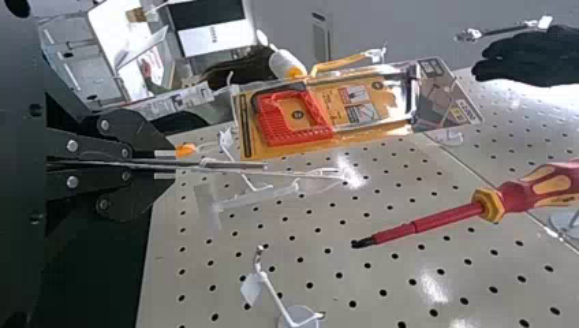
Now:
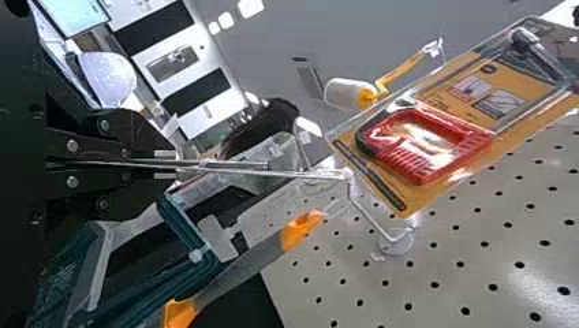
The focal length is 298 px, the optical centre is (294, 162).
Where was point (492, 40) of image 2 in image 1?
[399, 64]
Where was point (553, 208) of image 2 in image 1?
[362, 200]
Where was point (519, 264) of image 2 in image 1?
[313, 225]
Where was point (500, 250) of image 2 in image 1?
[309, 214]
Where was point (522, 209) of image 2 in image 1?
[344, 195]
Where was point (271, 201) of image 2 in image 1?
[193, 129]
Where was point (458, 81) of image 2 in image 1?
[352, 85]
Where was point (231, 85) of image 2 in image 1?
[246, 17]
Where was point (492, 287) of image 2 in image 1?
[286, 233]
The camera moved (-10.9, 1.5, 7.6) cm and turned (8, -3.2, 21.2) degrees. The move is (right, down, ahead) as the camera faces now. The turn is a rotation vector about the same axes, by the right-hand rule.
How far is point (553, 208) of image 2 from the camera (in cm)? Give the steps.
In image 1: (362, 200)
Lens distortion: small
With the camera's turn undone = (362, 200) rotated by (-8, 3.2, -21.2) degrees = (398, 212)
Shift in x = 398 - 553 = -155 px
Pixels from centre = 398 - 294 = 104 px
Depth = (focal length * move right - pixels from centre * move ahead) / shift = (298 * (-10.9) - 104 * 7.6) / (-155) = (-3248.2 - 790.4) / (-155) = -4038.6 / (-155) = 26.1 cm
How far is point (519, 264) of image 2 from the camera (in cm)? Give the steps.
In image 1: (313, 225)
Lens distortion: small
With the camera's turn undone = (313, 225) rotated by (-8, 3.2, -21.2) degrees = (361, 255)
Shift in x = 361 - 519 = -158 px
Pixels from centre = 361 - 294 = 67 px
Depth = (focal length * move right - pixels from centre * move ahead) / shift = (298 * (-10.9) - 67 * 7.6) / (-158) = (-3248.2 - 509.2) / (-158) = -3757.4 / (-158) = 23.8 cm
